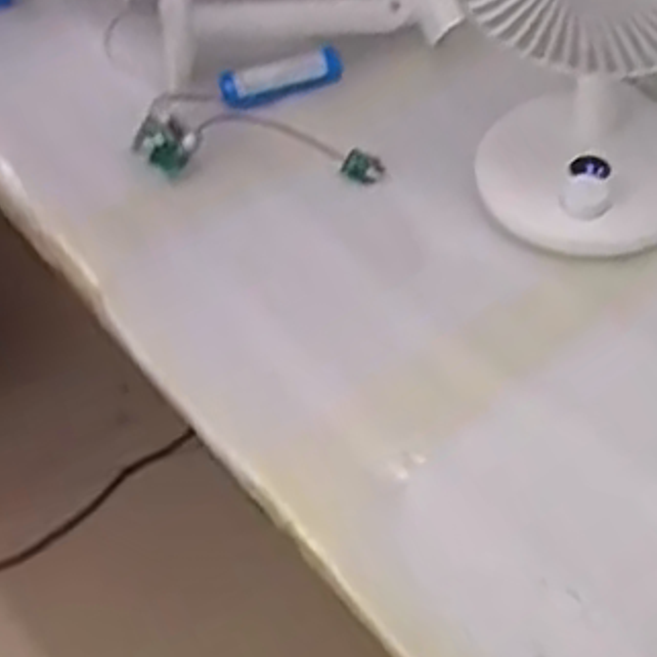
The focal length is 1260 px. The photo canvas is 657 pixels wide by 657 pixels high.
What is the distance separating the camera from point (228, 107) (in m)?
0.678

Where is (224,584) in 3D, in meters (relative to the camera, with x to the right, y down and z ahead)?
(-0.128, 0.316, 1.597)

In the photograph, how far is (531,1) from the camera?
1.636 ft

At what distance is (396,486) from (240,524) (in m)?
1.096

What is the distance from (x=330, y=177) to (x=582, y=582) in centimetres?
24.3

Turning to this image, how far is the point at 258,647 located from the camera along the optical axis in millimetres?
1633

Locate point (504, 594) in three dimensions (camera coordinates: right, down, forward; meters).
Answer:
(0.071, 0.107, 0.511)

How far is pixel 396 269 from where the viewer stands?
0.601 m

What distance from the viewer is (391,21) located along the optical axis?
2.258ft

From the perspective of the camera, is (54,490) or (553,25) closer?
(553,25)

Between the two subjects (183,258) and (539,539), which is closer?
(539,539)

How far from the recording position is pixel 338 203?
0.636m

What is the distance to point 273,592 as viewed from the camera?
1613mm

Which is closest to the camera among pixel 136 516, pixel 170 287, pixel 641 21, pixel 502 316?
pixel 641 21

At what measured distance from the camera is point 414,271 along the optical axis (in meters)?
0.598

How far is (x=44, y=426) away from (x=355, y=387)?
3.615 feet

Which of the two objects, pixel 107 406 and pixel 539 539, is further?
pixel 107 406

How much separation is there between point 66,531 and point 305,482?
1.043 metres

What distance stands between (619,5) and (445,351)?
0.167 m

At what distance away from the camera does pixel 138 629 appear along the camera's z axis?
5.243 feet

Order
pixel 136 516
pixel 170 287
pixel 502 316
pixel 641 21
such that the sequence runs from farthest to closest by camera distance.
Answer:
pixel 136 516, pixel 170 287, pixel 502 316, pixel 641 21

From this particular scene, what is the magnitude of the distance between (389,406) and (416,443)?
0.022m

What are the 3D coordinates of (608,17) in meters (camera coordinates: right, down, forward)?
(0.114, -0.126, 0.501)
